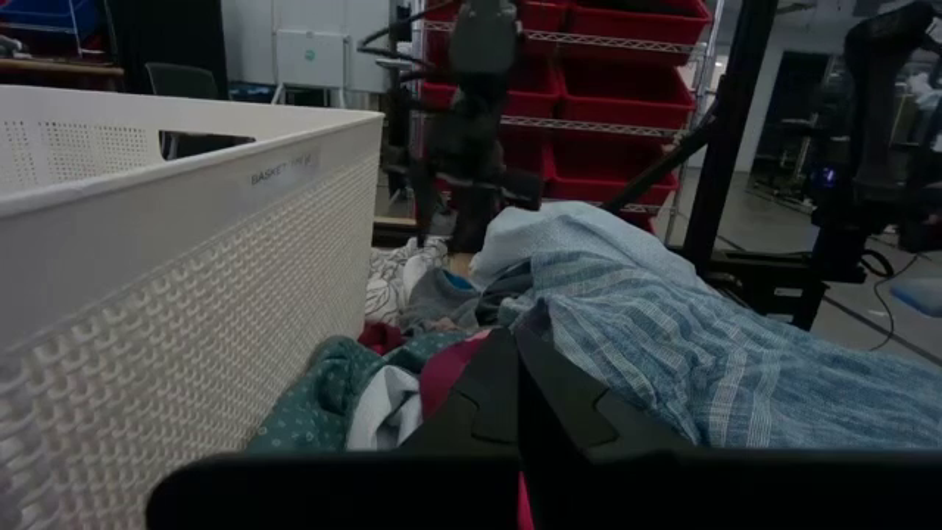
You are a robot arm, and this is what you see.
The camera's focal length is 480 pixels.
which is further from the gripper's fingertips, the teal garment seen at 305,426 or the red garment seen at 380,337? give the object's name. red garment
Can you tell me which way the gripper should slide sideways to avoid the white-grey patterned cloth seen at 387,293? right
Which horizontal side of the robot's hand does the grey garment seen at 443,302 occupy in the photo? left
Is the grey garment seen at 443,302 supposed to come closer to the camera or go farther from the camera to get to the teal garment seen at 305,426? closer
